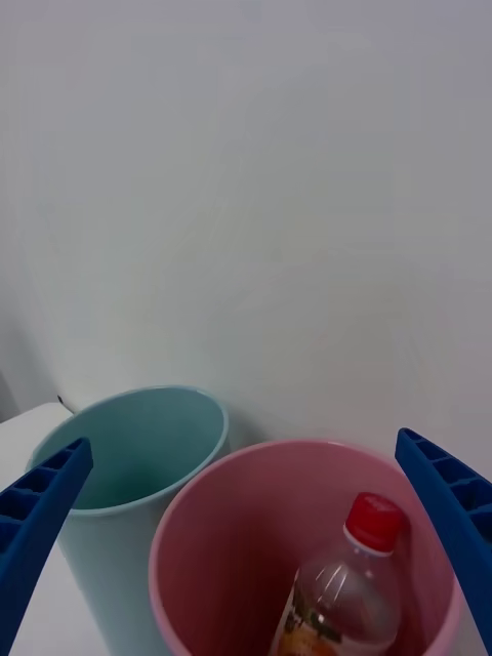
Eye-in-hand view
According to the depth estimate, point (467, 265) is 20.3 cm from the camera.
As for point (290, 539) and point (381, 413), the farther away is point (290, 539).
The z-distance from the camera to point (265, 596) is 31.8 cm.
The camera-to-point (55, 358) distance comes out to 76.1 cm.
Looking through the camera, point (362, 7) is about 19.8 cm away.
